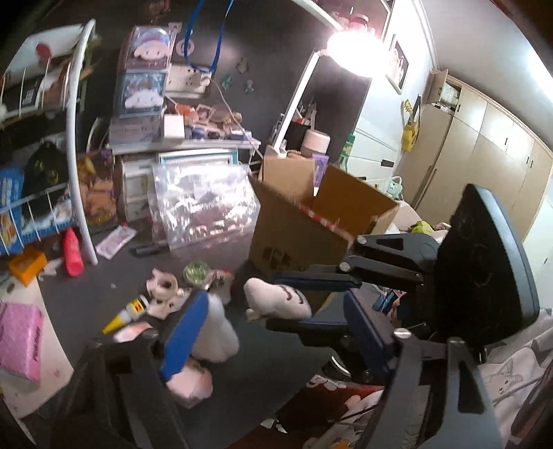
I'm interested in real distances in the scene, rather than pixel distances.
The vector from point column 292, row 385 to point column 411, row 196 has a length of 282.9 cm.
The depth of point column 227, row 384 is 19.3 cm.
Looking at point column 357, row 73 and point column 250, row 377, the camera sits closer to point column 250, row 377.
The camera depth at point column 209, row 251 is 36.5 cm.
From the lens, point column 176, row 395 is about 13.4 cm away.
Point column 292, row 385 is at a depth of 20.9 cm.
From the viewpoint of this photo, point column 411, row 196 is 233.1 cm away.
